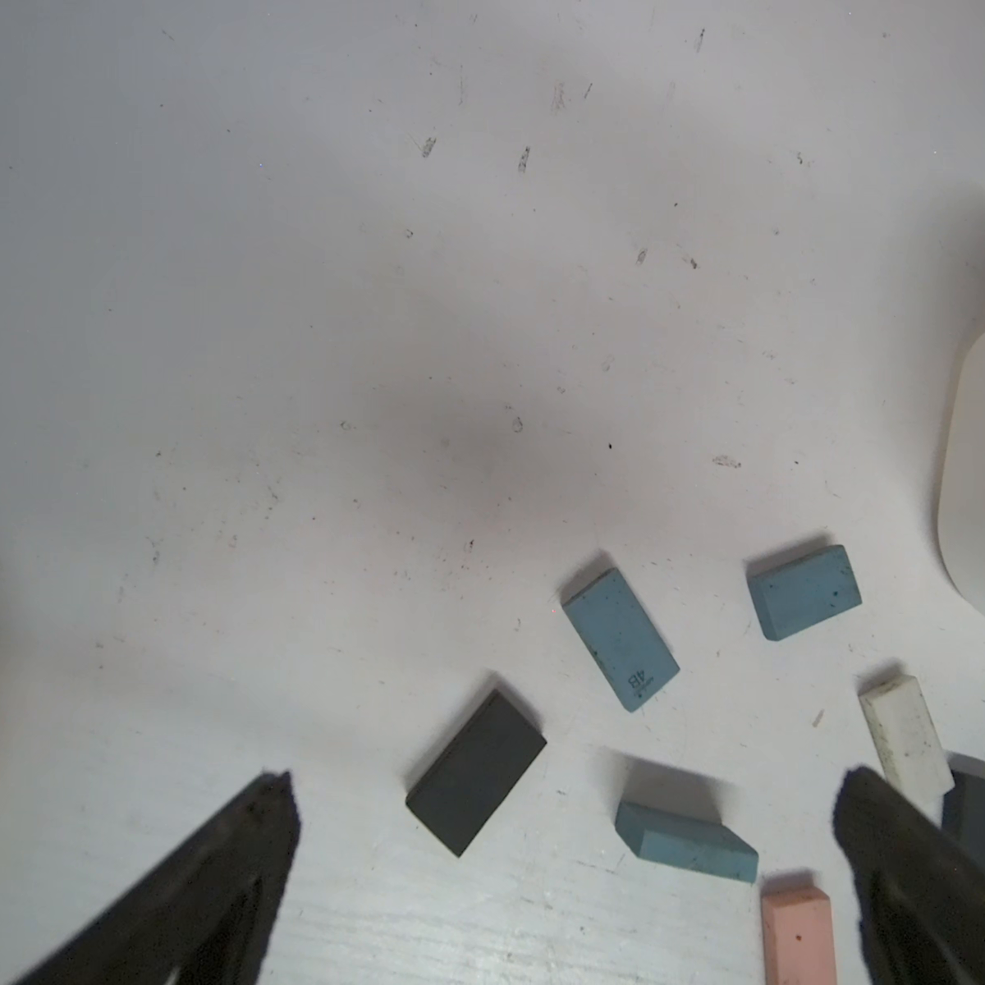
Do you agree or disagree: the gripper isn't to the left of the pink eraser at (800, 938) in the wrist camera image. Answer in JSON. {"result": "disagree"}
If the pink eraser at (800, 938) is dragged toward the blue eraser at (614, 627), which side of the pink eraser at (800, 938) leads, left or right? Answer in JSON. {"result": "left"}
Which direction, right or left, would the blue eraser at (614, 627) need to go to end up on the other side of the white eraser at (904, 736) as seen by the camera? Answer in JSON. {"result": "right"}
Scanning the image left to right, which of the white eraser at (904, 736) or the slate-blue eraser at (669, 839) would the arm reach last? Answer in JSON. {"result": "the white eraser"}
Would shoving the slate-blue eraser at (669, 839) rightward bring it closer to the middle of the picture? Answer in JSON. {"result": "no"}
